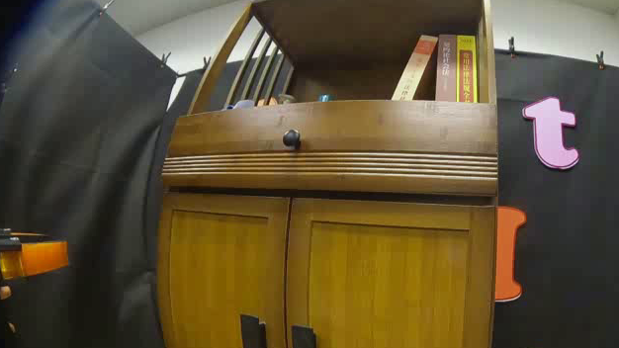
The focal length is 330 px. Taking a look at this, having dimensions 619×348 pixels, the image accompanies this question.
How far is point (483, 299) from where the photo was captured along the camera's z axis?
0.324m

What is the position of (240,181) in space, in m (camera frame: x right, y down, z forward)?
(-0.111, 0.011, 0.501)

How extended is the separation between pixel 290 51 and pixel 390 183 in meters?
0.811

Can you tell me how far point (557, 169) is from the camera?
786 mm

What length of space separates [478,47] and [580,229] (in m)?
0.703

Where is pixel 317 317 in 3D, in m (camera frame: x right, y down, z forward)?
(-0.002, 0.224, 0.406)

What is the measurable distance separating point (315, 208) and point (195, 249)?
9.55 inches

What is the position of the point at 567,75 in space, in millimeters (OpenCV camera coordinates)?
(945, -497, 891)

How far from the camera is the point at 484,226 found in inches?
13.77

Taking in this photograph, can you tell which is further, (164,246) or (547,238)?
(547,238)

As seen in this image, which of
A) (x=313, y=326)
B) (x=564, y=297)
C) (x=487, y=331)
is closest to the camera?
(x=487, y=331)

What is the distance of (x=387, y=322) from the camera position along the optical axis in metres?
0.366

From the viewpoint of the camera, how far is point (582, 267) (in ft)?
2.117

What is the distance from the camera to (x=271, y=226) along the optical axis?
474 mm

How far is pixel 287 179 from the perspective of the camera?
0.469m

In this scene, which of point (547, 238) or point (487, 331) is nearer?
point (487, 331)

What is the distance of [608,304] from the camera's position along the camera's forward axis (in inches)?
21.89

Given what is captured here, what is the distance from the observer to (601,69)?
2.724ft

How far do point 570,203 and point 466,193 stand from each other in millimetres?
705

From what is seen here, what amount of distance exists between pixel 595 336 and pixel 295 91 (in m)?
1.379

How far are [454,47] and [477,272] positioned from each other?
59.6cm

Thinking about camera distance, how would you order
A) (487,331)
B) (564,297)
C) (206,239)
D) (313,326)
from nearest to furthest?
(487,331) → (313,326) → (206,239) → (564,297)

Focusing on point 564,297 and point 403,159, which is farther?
point 564,297
